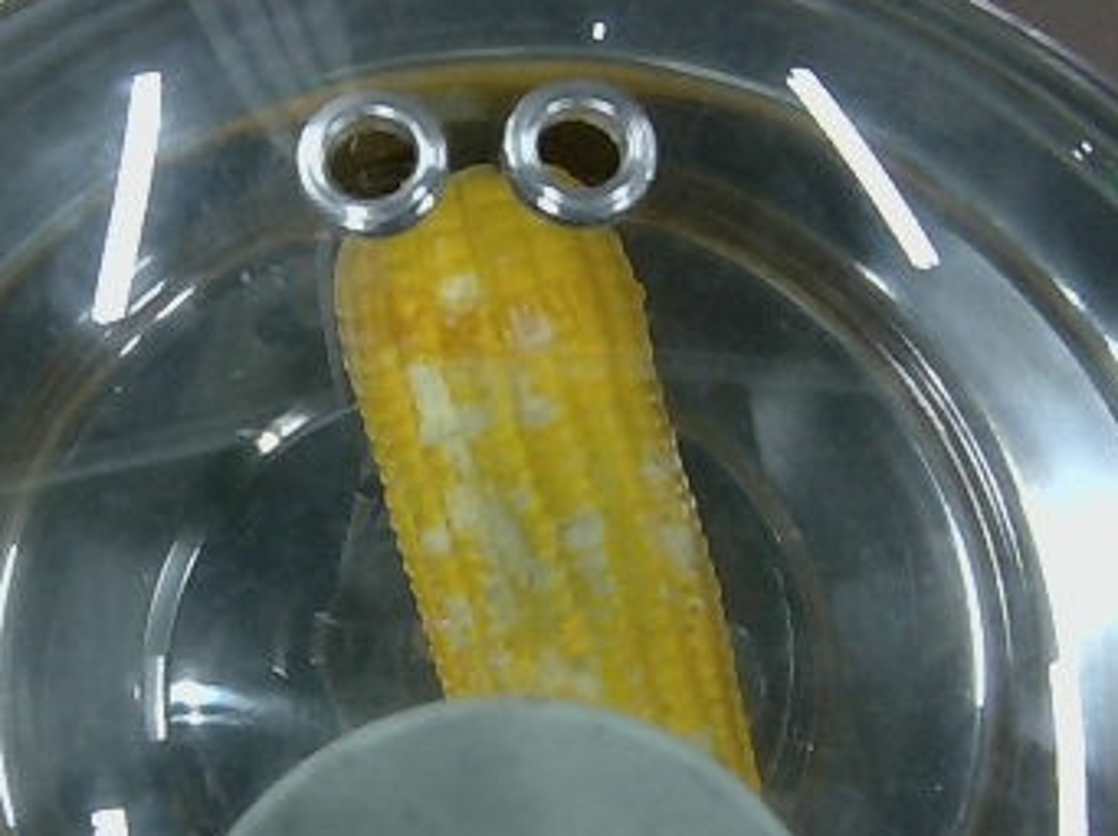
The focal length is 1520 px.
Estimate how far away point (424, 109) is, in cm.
20.5
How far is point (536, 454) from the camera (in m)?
0.236
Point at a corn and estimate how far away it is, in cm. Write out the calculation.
Pixel: (499, 358)
Edge pixels: (398, 531), (678, 458)
Size in the image = sqrt((678 - 398)^2 + (531 - 458)^2) = 289 px
Physical size: about 4.6 cm
Distance = focal length * physical size / size in the image = 1520 * 4.6 / 289 = 24.2 cm
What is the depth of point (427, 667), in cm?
27.2
